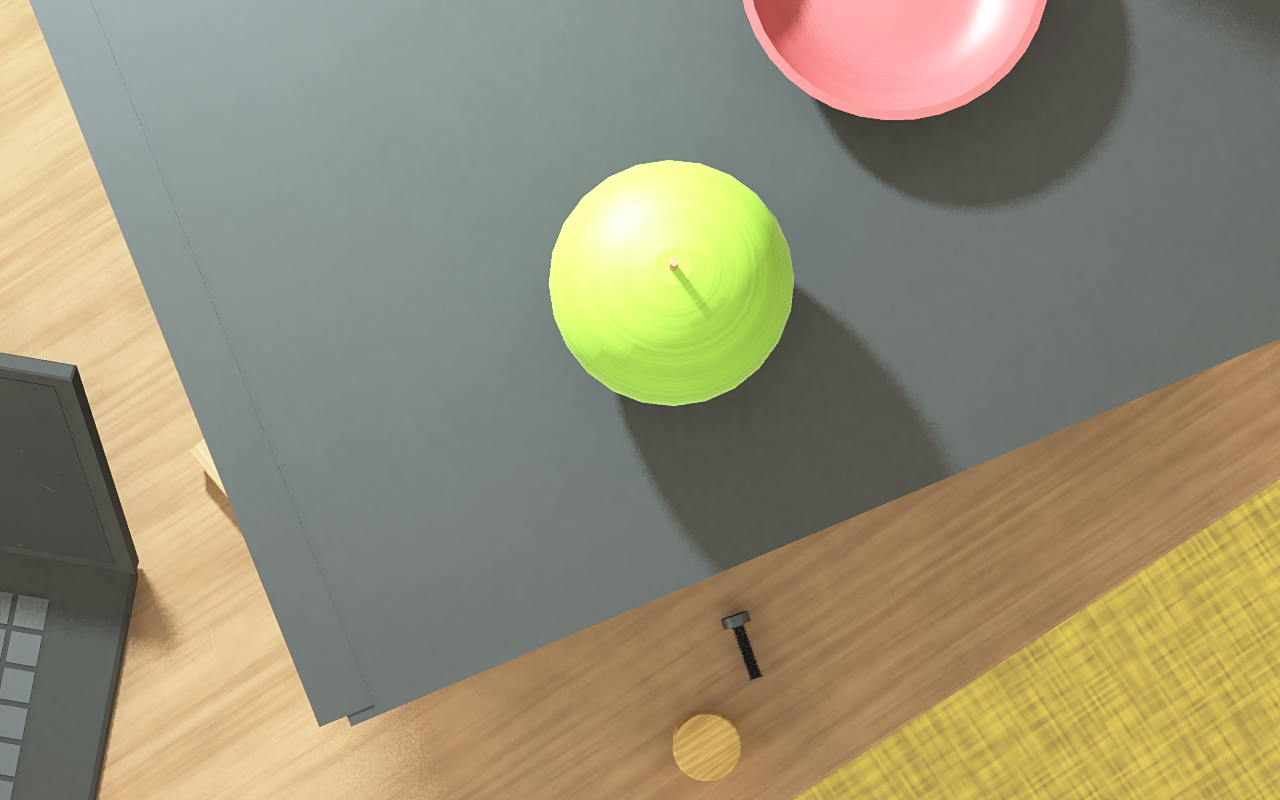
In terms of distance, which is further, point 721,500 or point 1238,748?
point 1238,748

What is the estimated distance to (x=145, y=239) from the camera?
0.685 metres

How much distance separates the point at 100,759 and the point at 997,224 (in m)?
0.653

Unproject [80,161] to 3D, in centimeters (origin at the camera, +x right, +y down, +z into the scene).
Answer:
(-29.9, -12.7, 119.1)

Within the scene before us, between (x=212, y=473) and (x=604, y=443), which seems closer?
(x=604, y=443)

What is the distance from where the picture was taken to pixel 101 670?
3.791ft

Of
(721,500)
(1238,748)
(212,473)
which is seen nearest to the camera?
(721,500)

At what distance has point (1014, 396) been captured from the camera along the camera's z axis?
68.2 cm

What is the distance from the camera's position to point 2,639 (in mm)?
1156

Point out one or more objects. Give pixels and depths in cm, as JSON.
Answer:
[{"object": "bolt", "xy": [743, 641], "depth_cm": 116.0}]

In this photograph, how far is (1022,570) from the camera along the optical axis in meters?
1.173

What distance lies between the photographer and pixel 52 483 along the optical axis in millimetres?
1074

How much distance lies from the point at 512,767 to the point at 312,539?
509 mm

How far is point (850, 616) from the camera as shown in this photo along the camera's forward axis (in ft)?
3.841

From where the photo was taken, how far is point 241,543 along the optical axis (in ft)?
3.850

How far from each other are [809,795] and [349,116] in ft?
3.909

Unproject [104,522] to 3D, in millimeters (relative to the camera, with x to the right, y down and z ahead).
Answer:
(-266, 61, 1107)

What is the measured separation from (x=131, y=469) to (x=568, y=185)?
0.557 m
